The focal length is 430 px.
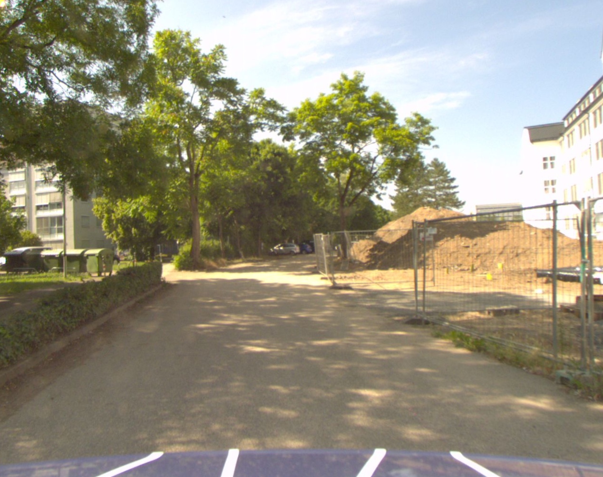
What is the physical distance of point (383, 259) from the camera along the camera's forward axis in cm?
2645

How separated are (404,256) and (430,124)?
788cm

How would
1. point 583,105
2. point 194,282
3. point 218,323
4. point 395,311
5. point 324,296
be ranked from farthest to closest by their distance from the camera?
1. point 583,105
2. point 194,282
3. point 324,296
4. point 395,311
5. point 218,323

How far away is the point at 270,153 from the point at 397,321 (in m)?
29.1

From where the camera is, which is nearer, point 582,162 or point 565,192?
point 582,162

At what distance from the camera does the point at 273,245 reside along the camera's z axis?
56855 millimetres

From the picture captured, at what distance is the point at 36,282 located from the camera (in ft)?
54.0

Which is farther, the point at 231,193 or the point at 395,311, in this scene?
the point at 231,193

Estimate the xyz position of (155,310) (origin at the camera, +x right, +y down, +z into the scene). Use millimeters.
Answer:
(-3872, 1886, 10872)

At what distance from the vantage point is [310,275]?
2225 centimetres

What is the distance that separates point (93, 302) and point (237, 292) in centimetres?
762

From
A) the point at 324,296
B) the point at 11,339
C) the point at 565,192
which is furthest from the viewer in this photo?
the point at 565,192

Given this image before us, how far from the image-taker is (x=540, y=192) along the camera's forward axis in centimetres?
7805

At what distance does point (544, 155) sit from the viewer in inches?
3073

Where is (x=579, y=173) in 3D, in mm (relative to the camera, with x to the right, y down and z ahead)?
(37856, -9226, 67565)

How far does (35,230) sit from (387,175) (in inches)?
1842

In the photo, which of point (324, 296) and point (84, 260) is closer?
point (324, 296)

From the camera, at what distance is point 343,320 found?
10.0 metres

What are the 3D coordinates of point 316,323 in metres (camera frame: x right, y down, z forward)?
(0.23, 1.85, 9.65)

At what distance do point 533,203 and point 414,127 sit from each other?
63.1 meters

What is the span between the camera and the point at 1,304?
1060 centimetres

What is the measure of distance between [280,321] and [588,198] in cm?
6658

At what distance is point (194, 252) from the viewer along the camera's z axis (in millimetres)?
25418
